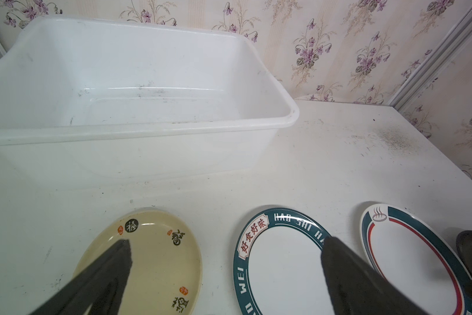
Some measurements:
Homework: in the wrist camera image, how far above or below the gripper axis is the lettered plate at (411,257)? Roughly is fine.
Answer:
Down: 24 cm.
is the lettered plate at (411,257) on the gripper's right side
(yes/no)
Answer:
Yes.
At what distance from the camera does the lettered plate at (411,257) appear? Roughly is fine.
Answer:
~34 cm.
